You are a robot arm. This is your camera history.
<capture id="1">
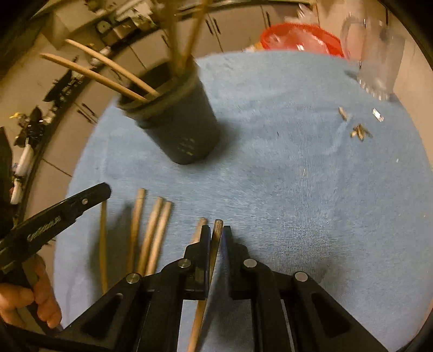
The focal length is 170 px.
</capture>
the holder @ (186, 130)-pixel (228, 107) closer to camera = the holder @ (186, 130)
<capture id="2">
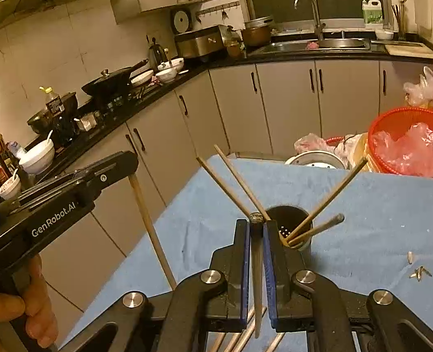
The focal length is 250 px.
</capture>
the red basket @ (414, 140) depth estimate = 55cm
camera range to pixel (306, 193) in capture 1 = 14cm
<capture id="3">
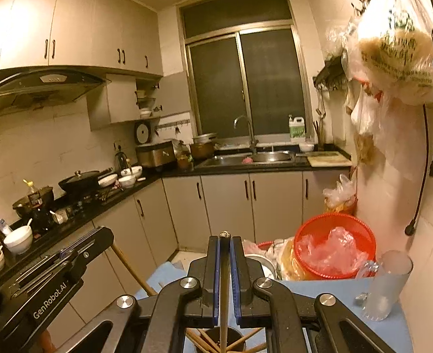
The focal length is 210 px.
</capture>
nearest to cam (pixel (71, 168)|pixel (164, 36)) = pixel (71, 168)
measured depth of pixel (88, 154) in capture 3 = 150cm
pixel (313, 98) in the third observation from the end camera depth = 18cm
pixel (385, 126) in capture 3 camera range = 40cm
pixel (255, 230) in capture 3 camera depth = 152cm
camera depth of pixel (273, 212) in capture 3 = 142cm
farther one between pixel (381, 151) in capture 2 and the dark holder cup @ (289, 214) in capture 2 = pixel (381, 151) in capture 2
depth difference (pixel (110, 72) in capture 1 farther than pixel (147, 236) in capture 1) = 65cm
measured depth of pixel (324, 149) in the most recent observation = 158cm
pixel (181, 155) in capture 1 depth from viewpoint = 17cm
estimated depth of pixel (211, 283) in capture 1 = 14cm
